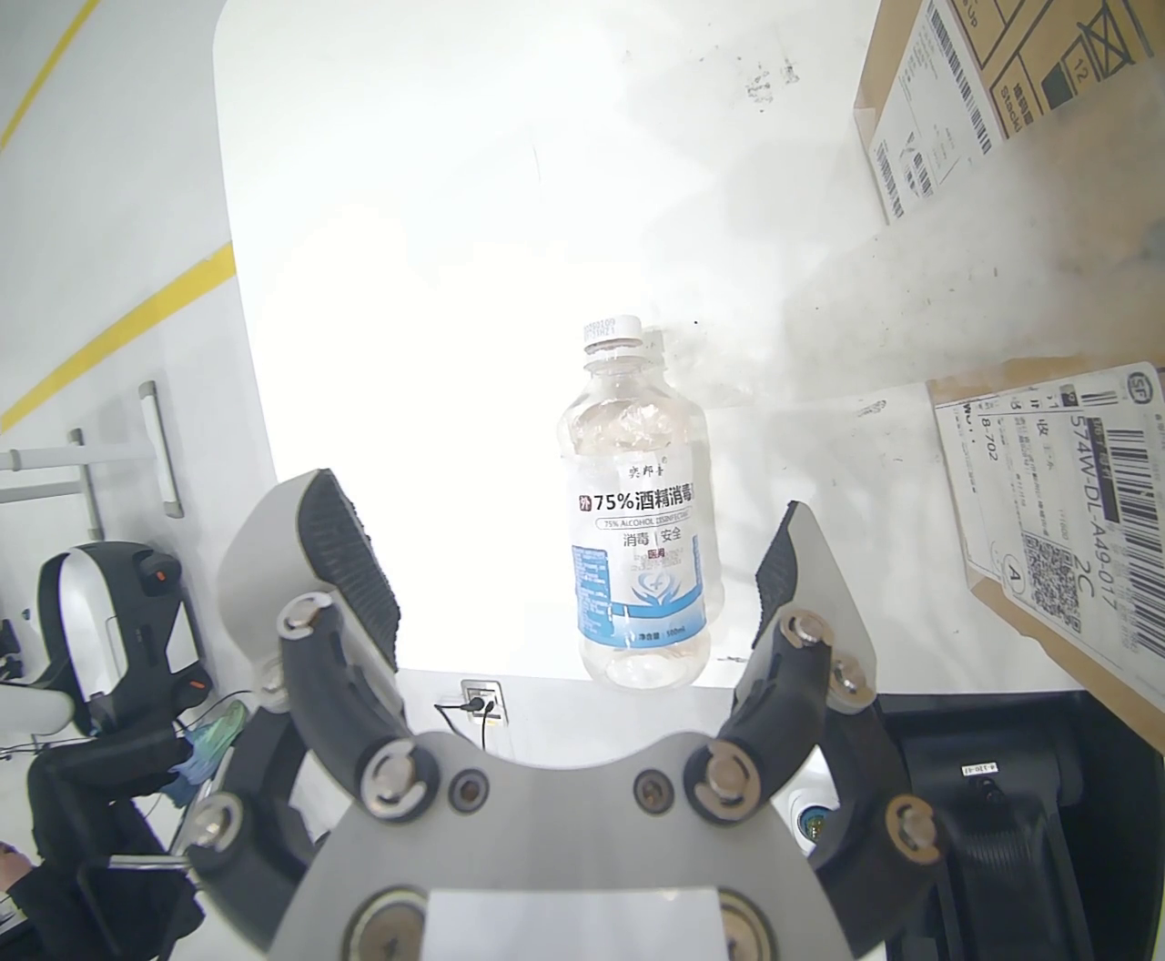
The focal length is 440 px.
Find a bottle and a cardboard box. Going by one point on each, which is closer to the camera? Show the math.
Bottle: at (633, 441), depth: about 19.1 cm
Cardboard box: at (957, 75), depth: about 11.1 cm
Compare the depths: 11.1 < 19.1
Closer: cardboard box
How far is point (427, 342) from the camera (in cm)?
28.9
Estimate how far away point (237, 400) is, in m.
1.235
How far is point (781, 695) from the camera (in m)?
0.075
